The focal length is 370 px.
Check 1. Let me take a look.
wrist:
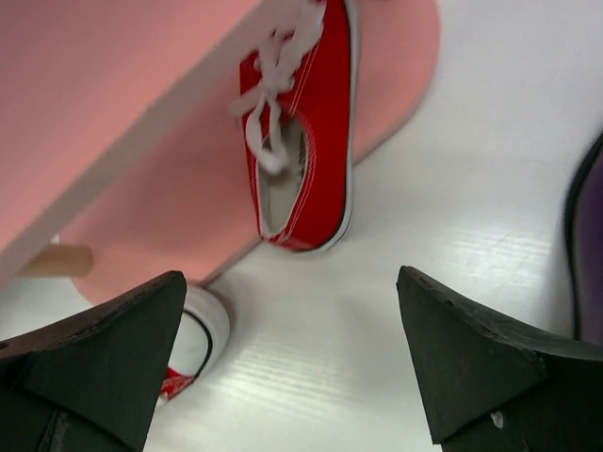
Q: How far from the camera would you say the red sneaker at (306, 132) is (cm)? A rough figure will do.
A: It's about 21 centimeters away.
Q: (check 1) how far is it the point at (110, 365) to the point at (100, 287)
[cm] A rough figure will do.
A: Around 28 centimeters, point to point.
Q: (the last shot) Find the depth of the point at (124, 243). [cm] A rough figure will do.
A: It's roughly 33 centimeters from the lens.
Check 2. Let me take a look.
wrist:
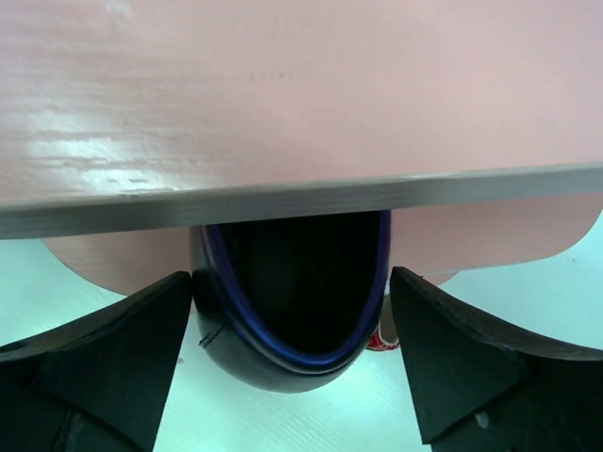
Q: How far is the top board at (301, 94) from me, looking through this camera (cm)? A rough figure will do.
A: Approximately 6 centimeters.
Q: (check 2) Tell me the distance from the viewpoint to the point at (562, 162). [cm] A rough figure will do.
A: It's roughly 6 centimeters from the lens.
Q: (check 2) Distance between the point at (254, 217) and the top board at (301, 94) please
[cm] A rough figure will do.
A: About 2 centimeters apart.
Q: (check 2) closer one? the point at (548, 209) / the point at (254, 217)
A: The point at (254, 217) is in front.
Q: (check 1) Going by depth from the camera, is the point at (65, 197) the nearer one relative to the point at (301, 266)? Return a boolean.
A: true
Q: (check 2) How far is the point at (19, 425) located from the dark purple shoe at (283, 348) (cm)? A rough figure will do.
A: Roughly 6 centimeters.
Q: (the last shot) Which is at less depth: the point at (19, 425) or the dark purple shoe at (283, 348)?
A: The point at (19, 425), it seems.
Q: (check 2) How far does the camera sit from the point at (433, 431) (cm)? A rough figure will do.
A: 10 centimeters or so.
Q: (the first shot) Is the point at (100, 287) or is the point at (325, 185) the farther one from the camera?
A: The point at (100, 287).
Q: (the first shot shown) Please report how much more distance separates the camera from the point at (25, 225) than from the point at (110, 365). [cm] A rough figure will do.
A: The point at (25, 225) is farther by 5 centimeters.
